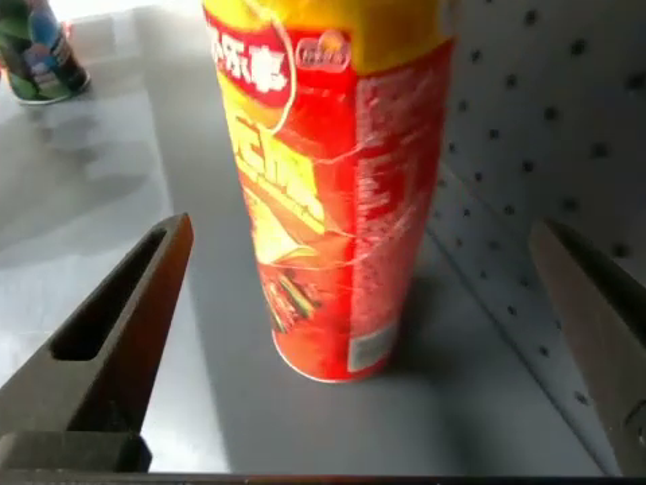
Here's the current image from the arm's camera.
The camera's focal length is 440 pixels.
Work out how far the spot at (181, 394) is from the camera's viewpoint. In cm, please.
24 centimeters

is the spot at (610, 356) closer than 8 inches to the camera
yes

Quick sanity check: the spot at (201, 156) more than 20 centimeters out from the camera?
yes

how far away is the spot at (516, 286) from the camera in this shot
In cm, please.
21 centimeters

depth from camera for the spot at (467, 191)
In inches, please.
9 inches

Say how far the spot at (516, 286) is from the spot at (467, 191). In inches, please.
2 inches

